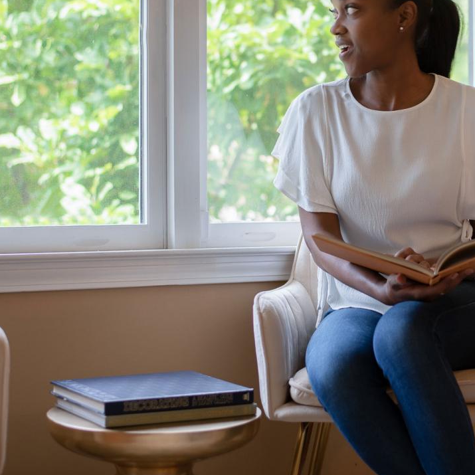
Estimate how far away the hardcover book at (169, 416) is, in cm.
157.7
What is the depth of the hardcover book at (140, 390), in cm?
161.9
